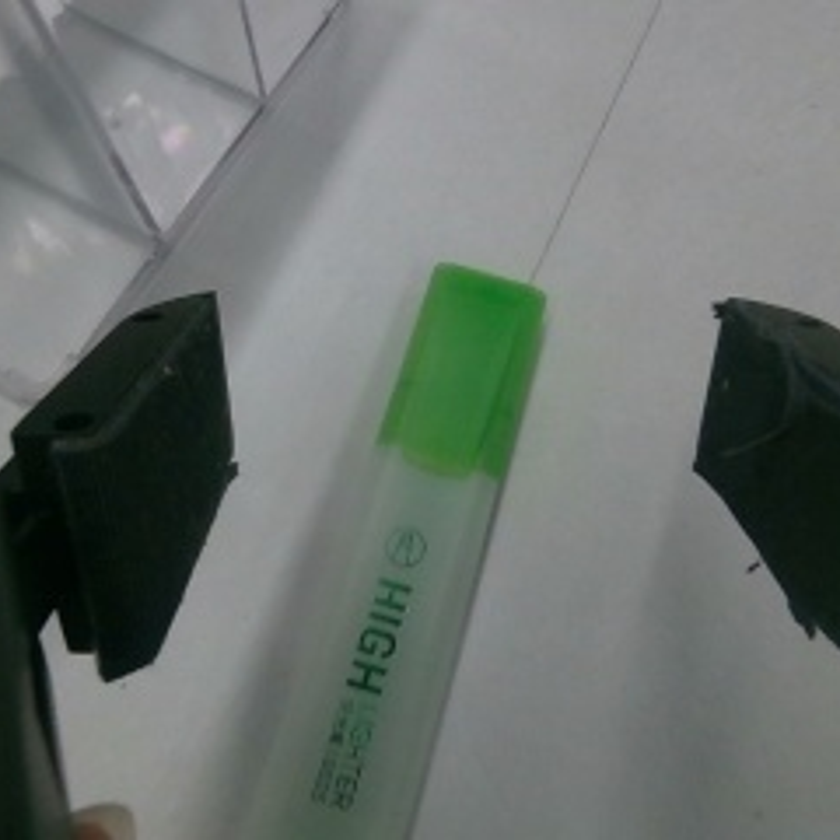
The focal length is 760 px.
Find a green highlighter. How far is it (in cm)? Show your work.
Location: (418, 579)
Edges: (356, 550), (475, 589)
Span in pixels = √((475 - 356)² + (589 - 550)²) = 125 px
True span ≈ 2.2 cm
Depth = focal length × true span / span in pixels = 760 × 2.2 / 125 = 13.4 cm
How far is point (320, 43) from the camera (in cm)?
18.2
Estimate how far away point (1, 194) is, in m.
0.168
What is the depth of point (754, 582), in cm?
14.5
